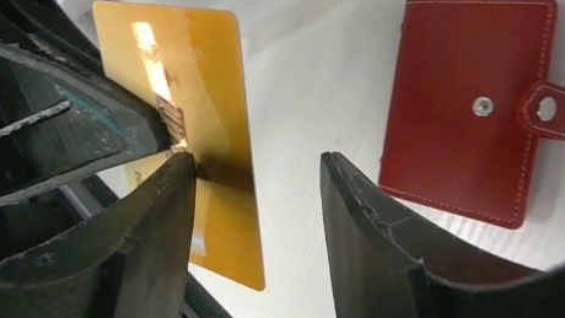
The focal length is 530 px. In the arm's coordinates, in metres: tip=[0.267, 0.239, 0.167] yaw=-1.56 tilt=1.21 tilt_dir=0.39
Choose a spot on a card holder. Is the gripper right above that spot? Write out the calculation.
Card holder: pixel (479, 104)
Where the gripper would land: (255, 161)
Error right in the image ≈ 0.008 m
Error up in the image ≈ 0.031 m
Image right, in the arm's axes = (cos(yaw), sin(yaw)) = (cos(-1.56), sin(-1.56)) = (0.011, -1.000)
Image up, in the arm's axes = (-sin(yaw), cos(yaw)) = (1.000, 0.011)
Move = error right × image right + error up × image up = 0.008 × (0.011, -1.000) + 0.031 × (1.000, 0.011) = (0.031, -0.008) m
New position = tip + move = (0.267, 0.239) + (0.031, -0.008) = (0.298, 0.231) m
Length of the move = √(0.031² + (-0.008)²) = 0.032 m
Lined up (within 0.02 m)? 0.032 ≥ 0.02, so no
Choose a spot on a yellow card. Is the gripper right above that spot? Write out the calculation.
Yellow card: pixel (171, 50)
Where the gripper would land: (255, 161)
Error right in the image ≈ -0.009 m
Error up in the image ≈ 0.029 m
Image right, in the arm's axes = (cos(yaw), sin(yaw)) = (cos(-1.56), sin(-1.56)) = (0.011, -1.000)
Image up, in the arm's axes = (-sin(yaw), cos(yaw)) = (1.000, 0.011)
Move = error right × image right + error up × image up = -0.009 × (0.011, -1.000) + 0.029 × (1.000, 0.011) = (0.029, 0.009) m
New position = tip + move = (0.267, 0.239) + (0.029, 0.009) = (0.296, 0.248) m
Length of the move = √(0.029² + 0.009²) = 0.030 m
Lined up (within 0.02 m)? 0.030 ≥ 0.02, so no
